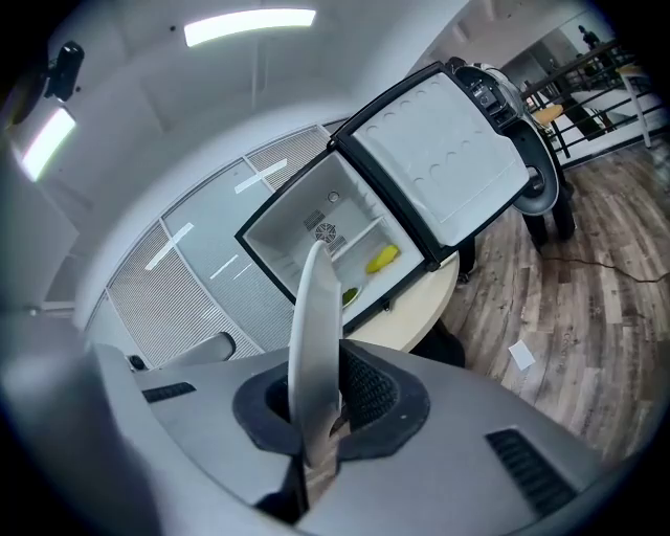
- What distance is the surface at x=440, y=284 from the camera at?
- 376 mm
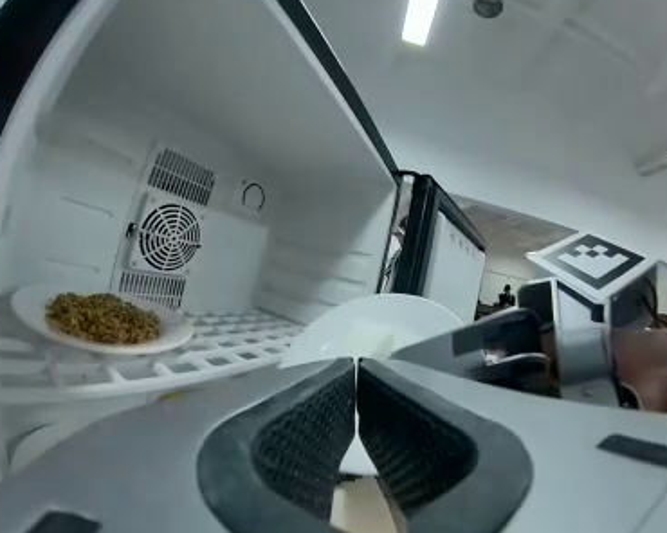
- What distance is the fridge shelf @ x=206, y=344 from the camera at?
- 237 mm
